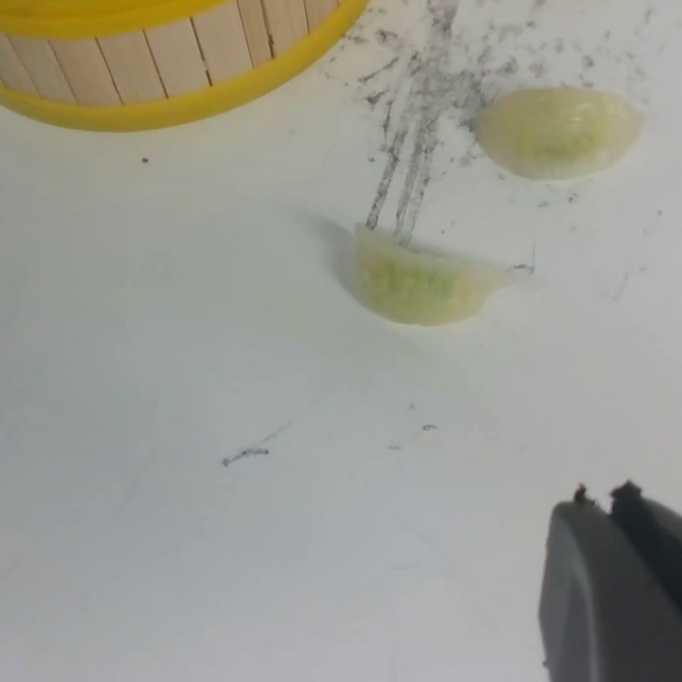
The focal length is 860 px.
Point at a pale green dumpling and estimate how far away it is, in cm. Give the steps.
Location: (556, 134)
Edge pixels: (476, 134), (638, 134)
Size in pixels = 638 - 476 = 162 px
Actual size ≈ 5.9 cm
Depth = focal length * actual size / size in pixels = 860 * 5.9 / 162 = 31.3 cm
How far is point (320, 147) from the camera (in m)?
0.350
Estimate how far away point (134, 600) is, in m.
0.284
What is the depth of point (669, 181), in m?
0.318
